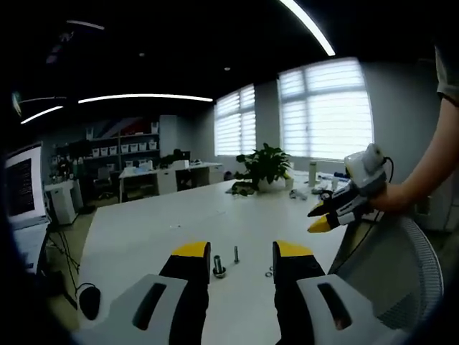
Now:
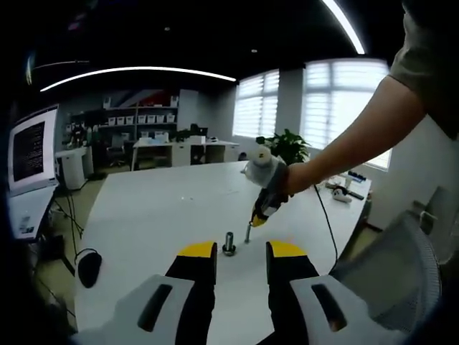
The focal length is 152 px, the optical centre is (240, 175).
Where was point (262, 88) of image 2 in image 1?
[239, 104]
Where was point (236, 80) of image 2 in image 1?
[213, 100]
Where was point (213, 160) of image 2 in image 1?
[199, 183]
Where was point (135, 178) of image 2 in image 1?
[124, 209]
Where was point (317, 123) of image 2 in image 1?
[296, 132]
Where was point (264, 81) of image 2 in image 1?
[240, 98]
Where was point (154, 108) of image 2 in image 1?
[136, 136]
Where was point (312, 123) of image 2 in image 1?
[291, 132]
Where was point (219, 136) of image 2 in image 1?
[202, 159]
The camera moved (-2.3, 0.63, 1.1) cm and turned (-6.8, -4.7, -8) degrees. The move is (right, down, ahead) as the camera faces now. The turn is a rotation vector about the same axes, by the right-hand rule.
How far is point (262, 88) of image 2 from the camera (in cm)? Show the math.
Same point in image 1: (239, 104)
Lens distortion: too large to triangulate
Depth ≈ 354.4 cm
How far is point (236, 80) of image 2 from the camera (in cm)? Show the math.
Same point in image 1: (213, 100)
Lens distortion: too large to triangulate
Depth ≈ 431.1 cm
